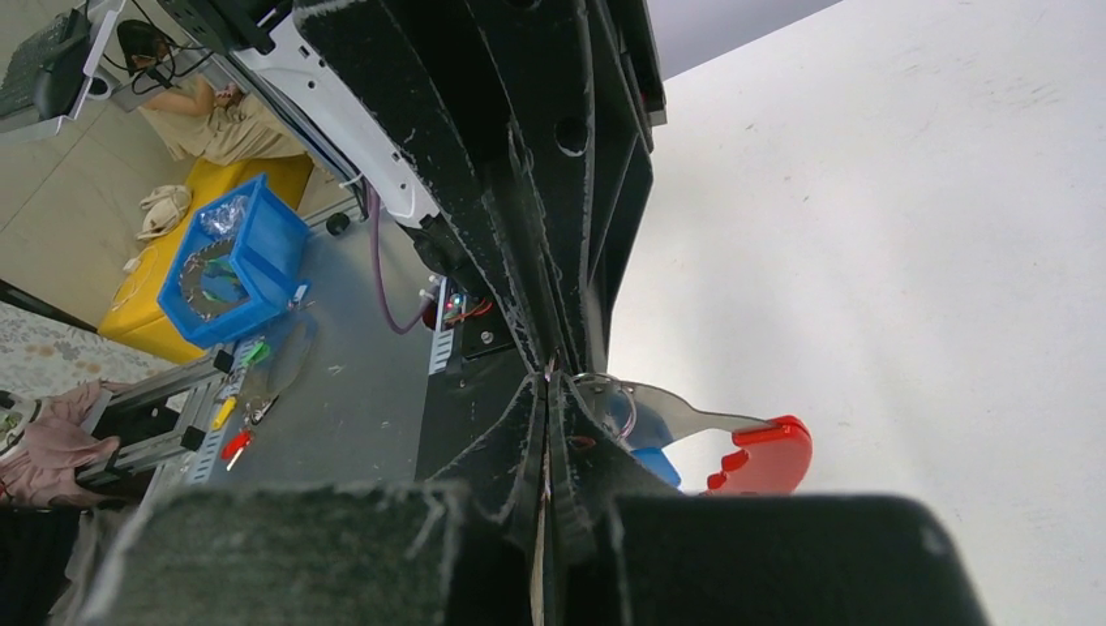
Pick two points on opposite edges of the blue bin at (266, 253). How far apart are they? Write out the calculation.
Physical size ≈ 24.3 cm
Edges: (163, 311), (303, 222)
Apparent size = √((303 - 163)² + (311 - 222)²) = 166 px
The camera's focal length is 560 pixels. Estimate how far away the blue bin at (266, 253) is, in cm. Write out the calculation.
Distance = focal length × physical size / apparent size = 560 × 24.3 / 166 = 82.0 cm
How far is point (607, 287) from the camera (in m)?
0.19
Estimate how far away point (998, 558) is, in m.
0.32
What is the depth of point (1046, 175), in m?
0.44
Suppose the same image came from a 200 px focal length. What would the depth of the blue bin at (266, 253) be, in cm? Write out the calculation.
Distance = focal length × physical size / apparent size = 200 × 24.3 / 166 = 29.3 cm
